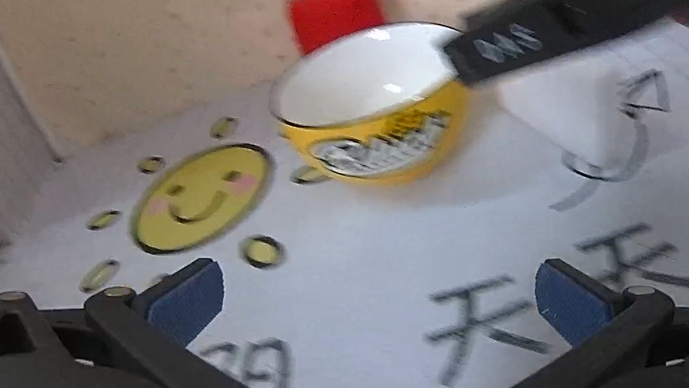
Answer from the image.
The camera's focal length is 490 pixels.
gripper opening for the yellow bowl: 3.9 inches
